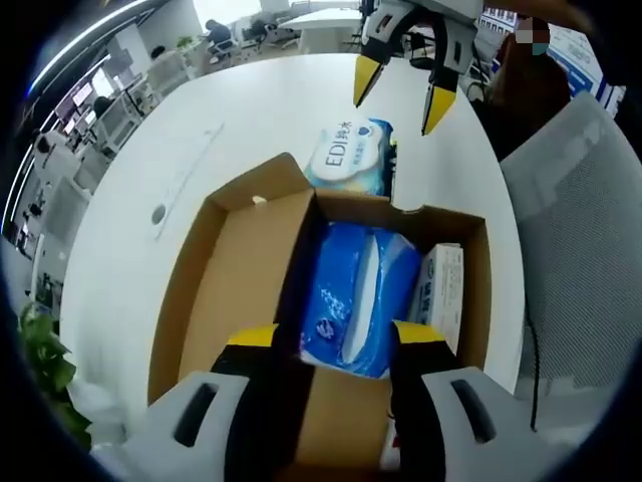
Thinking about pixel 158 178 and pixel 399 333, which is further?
pixel 158 178

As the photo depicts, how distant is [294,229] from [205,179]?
260 millimetres

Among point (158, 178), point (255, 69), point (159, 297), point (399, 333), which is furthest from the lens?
point (255, 69)

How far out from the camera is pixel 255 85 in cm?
46.2

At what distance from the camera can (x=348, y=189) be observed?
21.5 cm

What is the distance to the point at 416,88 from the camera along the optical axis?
1.315 feet

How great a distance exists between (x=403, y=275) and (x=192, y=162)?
0.416 meters

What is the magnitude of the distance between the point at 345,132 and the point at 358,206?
115mm

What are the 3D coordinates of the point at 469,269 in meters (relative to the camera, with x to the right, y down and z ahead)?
(0.124, 0.032, 0.158)

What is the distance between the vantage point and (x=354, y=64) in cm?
47.8

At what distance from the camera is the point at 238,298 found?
6.42 inches

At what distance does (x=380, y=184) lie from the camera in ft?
0.707

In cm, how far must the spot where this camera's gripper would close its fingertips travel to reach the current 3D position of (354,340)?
4.4

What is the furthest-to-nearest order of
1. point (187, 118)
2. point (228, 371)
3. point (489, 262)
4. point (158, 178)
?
point (187, 118) → point (158, 178) → point (489, 262) → point (228, 371)

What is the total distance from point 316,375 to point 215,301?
0.127 metres

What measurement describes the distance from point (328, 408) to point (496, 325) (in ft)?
0.709

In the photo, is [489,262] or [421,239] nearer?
[489,262]

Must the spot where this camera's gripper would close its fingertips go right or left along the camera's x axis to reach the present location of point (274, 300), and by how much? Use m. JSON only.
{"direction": "left", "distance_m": 0.036}

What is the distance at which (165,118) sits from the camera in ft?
1.579

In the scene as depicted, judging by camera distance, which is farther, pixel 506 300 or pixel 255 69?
pixel 255 69

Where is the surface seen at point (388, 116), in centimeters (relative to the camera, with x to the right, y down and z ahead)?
(10.8, -21.7, 34.6)

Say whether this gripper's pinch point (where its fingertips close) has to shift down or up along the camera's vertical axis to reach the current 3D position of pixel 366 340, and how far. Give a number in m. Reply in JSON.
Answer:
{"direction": "down", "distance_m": 0.031}

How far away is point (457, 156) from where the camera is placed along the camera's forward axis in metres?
0.297

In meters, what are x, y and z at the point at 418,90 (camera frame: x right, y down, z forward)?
(0.211, -0.341, 0.395)

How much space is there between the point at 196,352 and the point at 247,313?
0.109m

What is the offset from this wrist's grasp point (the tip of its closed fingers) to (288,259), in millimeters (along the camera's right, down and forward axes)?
(-27, -32, 23)

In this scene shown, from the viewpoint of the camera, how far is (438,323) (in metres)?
0.141
